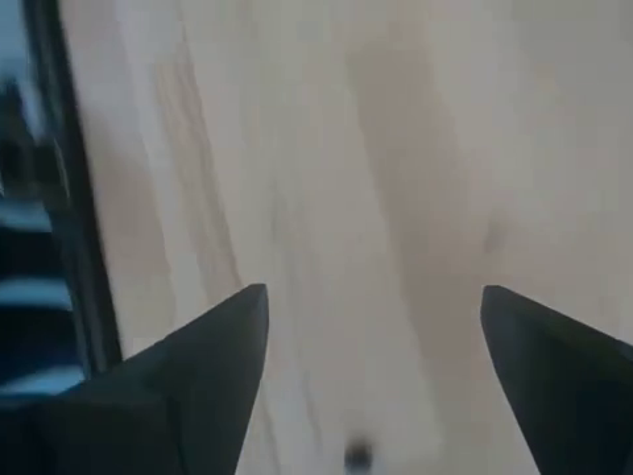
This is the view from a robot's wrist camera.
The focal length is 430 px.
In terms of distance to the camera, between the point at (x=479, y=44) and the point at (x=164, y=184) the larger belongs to the point at (x=164, y=184).
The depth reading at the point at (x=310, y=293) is 25 cm.
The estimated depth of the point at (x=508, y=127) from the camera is 22 cm.
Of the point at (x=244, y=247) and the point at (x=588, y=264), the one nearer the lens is the point at (x=588, y=264).
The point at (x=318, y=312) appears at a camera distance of 25 cm.
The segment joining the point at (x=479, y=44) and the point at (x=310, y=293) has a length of 17 cm.
